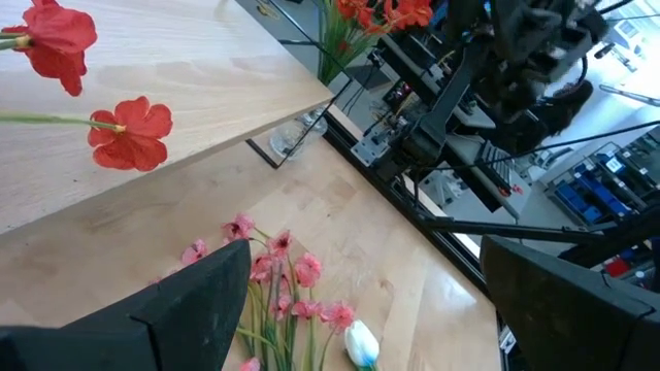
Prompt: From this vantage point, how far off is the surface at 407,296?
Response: 0.52 m

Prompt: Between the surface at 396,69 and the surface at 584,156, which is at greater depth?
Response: the surface at 584,156

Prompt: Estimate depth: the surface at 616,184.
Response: 4.23 m

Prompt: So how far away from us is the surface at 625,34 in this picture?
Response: 3.84 m

